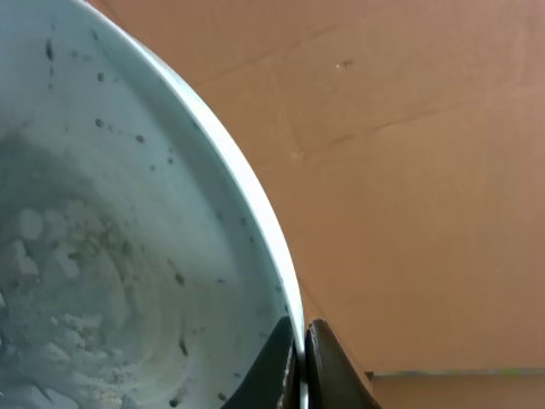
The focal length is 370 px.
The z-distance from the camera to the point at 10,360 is 5.4 inches.
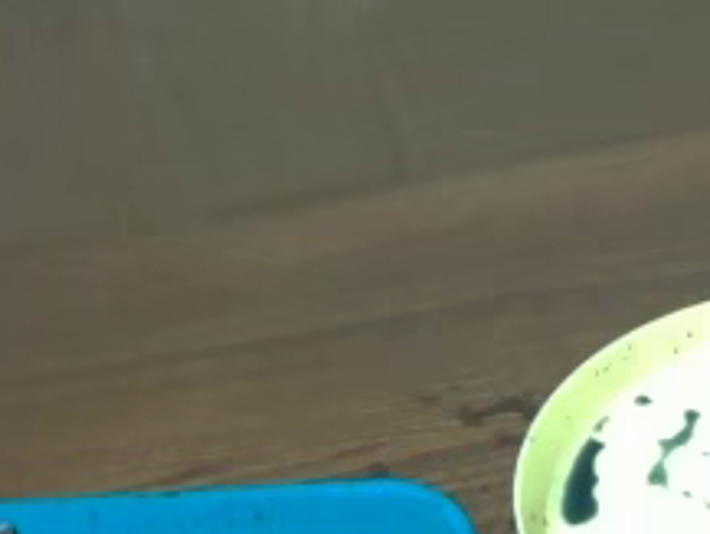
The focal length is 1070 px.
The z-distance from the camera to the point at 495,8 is 23.3 inches.
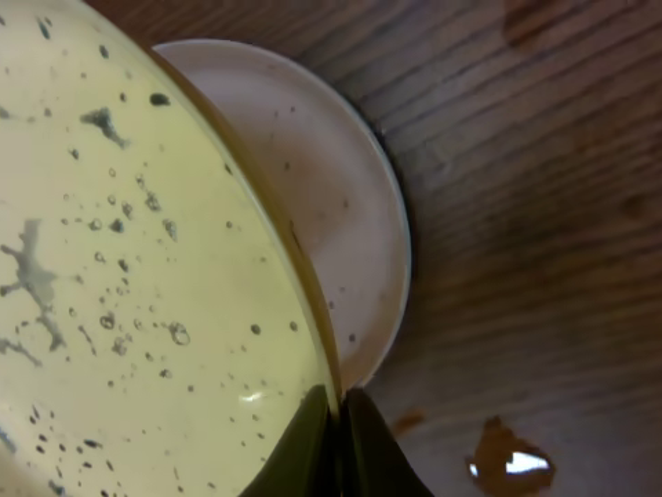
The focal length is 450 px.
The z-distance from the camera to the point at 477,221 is 7.6 inches.
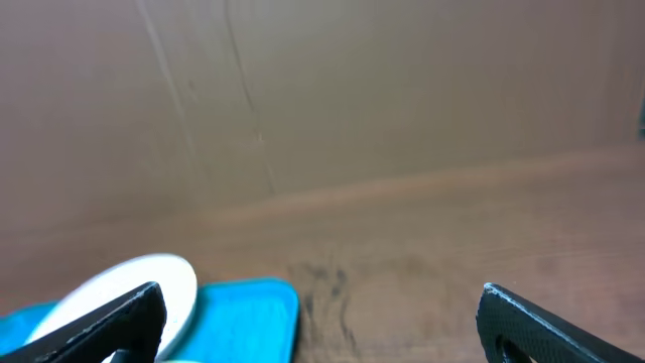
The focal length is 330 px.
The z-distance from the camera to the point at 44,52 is 22.8 inches.
